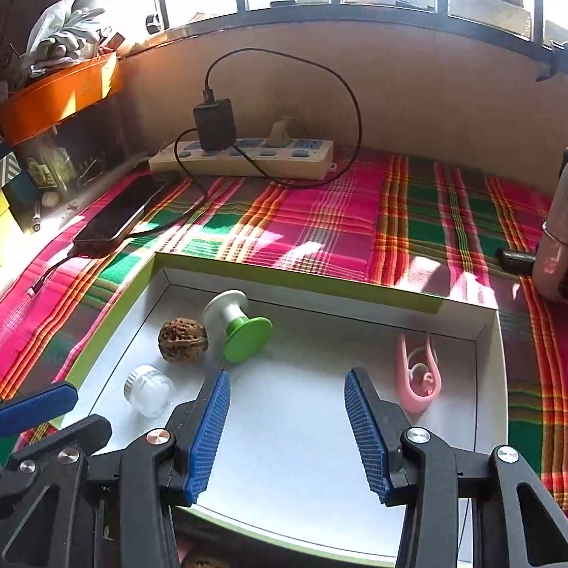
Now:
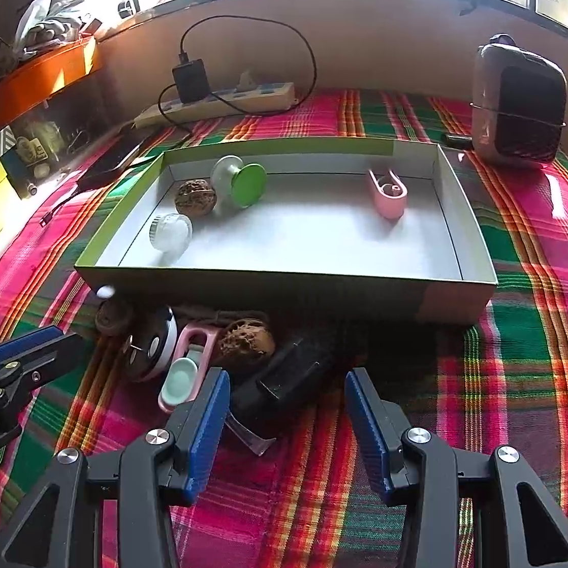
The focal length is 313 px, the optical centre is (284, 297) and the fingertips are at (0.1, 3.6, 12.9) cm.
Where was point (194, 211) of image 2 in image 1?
[179, 362]
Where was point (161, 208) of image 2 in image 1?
[148, 327]
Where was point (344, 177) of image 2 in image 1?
[370, 327]
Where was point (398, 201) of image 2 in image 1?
[427, 401]
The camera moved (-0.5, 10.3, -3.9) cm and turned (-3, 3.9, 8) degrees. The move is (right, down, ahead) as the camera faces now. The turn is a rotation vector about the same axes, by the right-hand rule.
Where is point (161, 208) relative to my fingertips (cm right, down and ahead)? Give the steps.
In image 1: (148, 327)
Lens distortion: too large to triangulate
Depth: about 24.8 cm
Right of the camera: about -10.6 cm
Down from the camera: about -7.7 cm
From the fingertips = (right, down, depth) - fingertips = (-10.6, -7.7, 24.8) - (0.1, 3.6, 12.9) = (-10.7, -11.3, 11.9) cm
Would closing now pinch that exact spot? no
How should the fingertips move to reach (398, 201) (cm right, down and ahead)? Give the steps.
In image 1: (427, 401)
Lens distortion: too large to triangulate
Depth: about 19.5 cm
Right of the camera: about 7.7 cm
Down from the camera: about -6.5 cm
From the fingertips = (right, down, depth) - fingertips = (7.7, -6.5, 19.5) - (0.1, 3.6, 12.9) = (7.6, -10.1, 6.6) cm
Would closing now pinch that exact spot? no
